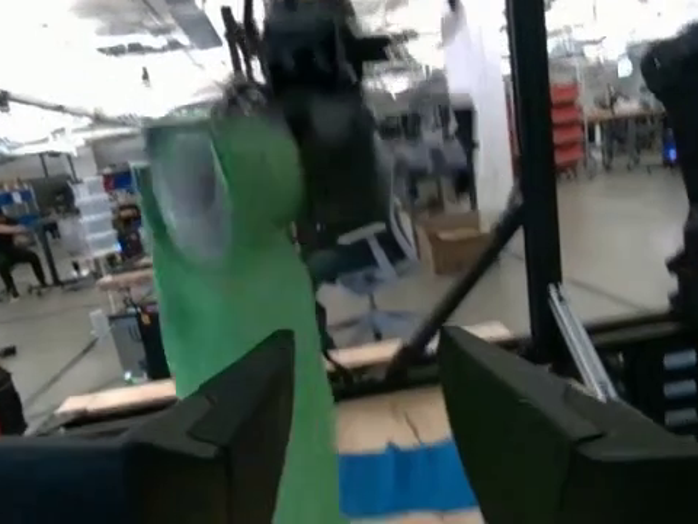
The image puts the spot at (275, 376) at a depth of 3.1 in.
The segment joining the spot at (275, 376) and the spot at (371, 437) has a length of 20.6 in.
Taking depth into account, the spot at (210, 24) and the spot at (80, 86) are 57.4 in apart.
The spot at (436, 497) and the spot at (87, 53) sit about 214.1 in from each other.
Measured from the camera, the closer of the spot at (506, 235) and the spot at (210, 24) is the spot at (506, 235).
From where the picture was taken, the spot at (371, 437) is about 22.2 in away.
Looking through the camera, the spot at (80, 86) is about 180.5 in away.
